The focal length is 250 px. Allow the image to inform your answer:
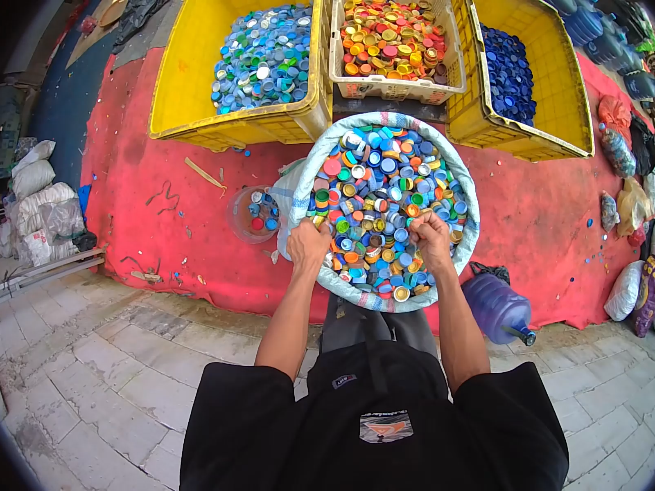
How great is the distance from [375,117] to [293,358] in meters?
0.515

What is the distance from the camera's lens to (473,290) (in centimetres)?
107.7

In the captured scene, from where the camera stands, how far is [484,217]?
3.824 ft

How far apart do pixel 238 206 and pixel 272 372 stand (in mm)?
932

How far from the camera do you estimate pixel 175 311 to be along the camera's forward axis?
1182 mm

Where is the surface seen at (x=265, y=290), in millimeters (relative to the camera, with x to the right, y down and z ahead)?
(-348, 246, 1352)

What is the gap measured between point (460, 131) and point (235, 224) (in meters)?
0.998

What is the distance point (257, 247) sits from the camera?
4.317ft

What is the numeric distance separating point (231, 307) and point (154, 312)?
1.537ft

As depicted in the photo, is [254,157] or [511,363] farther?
[254,157]

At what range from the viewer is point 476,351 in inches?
13.41

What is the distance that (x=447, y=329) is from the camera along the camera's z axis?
0.392 m

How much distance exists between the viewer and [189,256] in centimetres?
135.5

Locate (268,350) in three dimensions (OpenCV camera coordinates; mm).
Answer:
(-98, 171, 380)

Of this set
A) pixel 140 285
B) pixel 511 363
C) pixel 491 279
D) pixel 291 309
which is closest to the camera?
pixel 291 309

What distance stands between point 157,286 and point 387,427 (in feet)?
5.547

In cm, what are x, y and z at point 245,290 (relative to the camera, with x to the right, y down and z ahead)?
(-46.6, 25.2, 136.2)

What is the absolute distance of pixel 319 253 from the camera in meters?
0.478

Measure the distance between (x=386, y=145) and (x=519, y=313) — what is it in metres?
0.915

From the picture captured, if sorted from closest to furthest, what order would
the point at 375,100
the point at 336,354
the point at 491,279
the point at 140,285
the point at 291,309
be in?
the point at 291,309 < the point at 336,354 < the point at 375,100 < the point at 491,279 < the point at 140,285

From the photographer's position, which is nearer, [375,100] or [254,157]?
[375,100]

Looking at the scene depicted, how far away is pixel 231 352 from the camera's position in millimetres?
955

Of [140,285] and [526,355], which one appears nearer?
[526,355]
